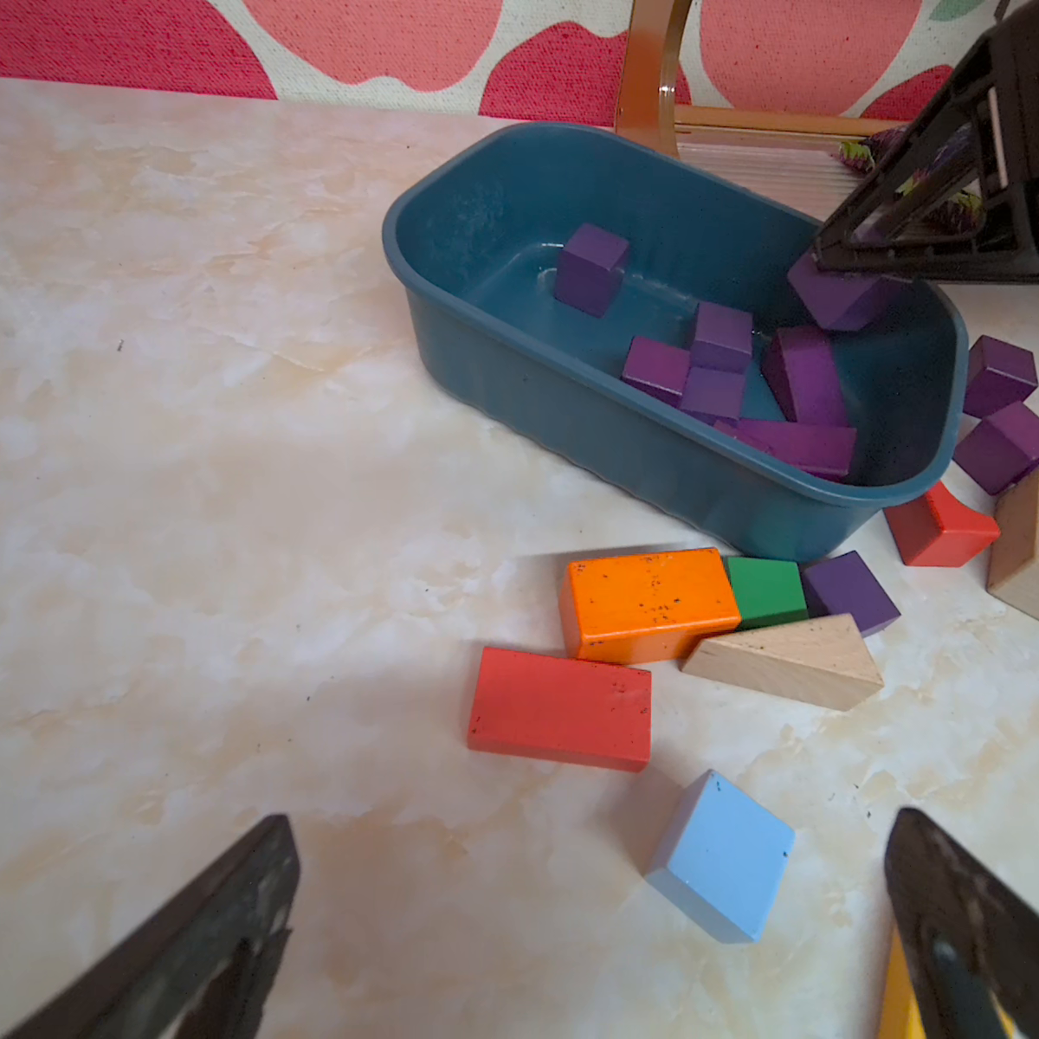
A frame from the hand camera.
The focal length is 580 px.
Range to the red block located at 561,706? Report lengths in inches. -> 7.6 inches.
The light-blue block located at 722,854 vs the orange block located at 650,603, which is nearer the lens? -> The light-blue block.
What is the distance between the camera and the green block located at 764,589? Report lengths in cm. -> 22.7 centimetres.
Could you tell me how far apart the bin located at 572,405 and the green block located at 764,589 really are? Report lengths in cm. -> 10.1 centimetres.
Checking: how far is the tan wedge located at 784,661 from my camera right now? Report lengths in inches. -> 7.9 inches.
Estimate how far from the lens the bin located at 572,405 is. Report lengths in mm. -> 230 millimetres.
